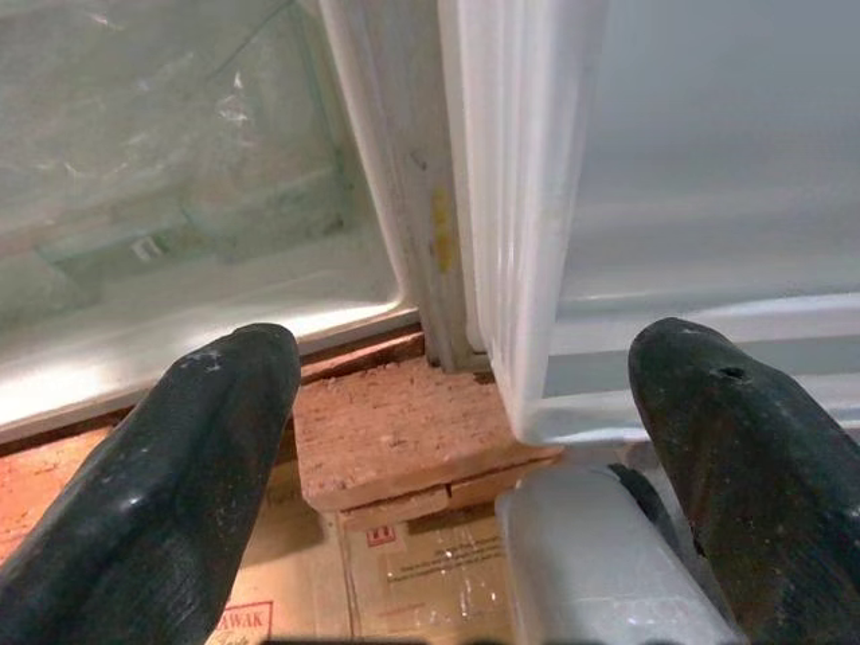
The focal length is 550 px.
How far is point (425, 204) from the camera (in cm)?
25.9
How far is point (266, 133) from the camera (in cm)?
36.5
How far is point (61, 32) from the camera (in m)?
0.284
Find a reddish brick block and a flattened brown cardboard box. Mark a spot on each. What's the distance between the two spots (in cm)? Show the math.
Reddish brick block: at (397, 436), depth ≈ 39.7 cm
Flattened brown cardboard box: at (418, 571), depth ≈ 52.1 cm
Gap in the image plane ≈ 15.6 cm
Depth gap = 52.1 − 39.7 = 12.4 cm
Distance = √(gap in the image plane² + depth gap²) = √(15.6² + 12.4²) = 19.9 cm
